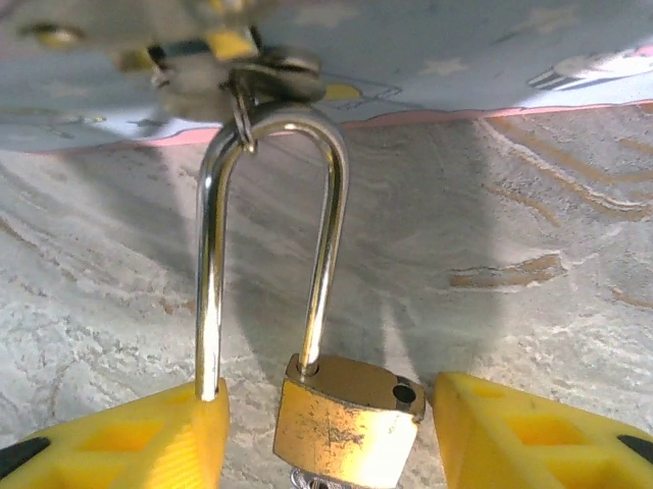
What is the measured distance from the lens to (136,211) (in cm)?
10.6

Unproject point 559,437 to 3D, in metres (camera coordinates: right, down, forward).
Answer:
(0.041, 0.034, 0.070)

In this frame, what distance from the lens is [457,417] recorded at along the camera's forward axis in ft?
0.260

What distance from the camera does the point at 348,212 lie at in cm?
9.6

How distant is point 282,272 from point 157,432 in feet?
0.147

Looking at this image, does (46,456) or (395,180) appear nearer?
(46,456)

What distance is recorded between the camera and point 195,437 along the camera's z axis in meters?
0.074

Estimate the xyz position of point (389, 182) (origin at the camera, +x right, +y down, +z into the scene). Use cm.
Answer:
(1.4, -1.4, 9.3)

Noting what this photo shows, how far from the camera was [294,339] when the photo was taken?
101 millimetres

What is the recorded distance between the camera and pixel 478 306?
0.092m

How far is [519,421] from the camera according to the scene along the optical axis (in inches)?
2.80

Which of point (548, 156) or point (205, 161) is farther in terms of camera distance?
point (548, 156)

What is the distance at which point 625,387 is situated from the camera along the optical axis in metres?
0.088

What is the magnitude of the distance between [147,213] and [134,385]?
49mm

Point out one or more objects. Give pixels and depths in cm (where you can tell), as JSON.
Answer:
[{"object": "key", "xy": [318, 479]}, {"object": "brass padlock", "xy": [347, 418], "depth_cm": 8.3}, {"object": "pastel tin", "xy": [429, 52]}]

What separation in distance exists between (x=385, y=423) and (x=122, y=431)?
0.050 meters

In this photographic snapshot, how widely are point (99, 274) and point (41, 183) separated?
31 mm

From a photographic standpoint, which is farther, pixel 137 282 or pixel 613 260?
pixel 137 282
